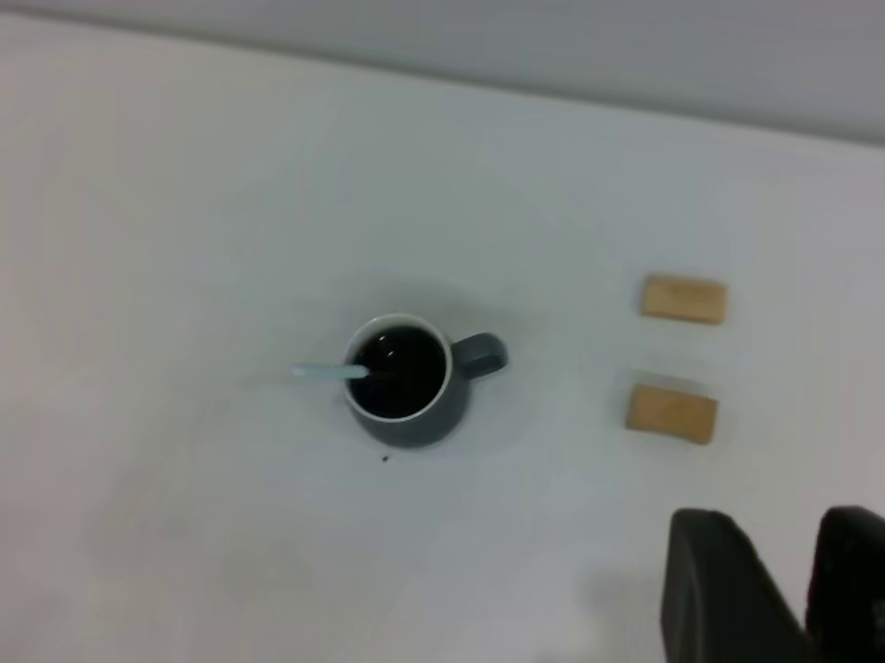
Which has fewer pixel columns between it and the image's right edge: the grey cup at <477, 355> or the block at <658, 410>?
The block.
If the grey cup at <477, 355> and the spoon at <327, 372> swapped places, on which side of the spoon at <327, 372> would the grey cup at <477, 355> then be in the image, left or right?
Left.
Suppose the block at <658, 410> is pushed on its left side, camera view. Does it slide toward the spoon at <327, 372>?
No.
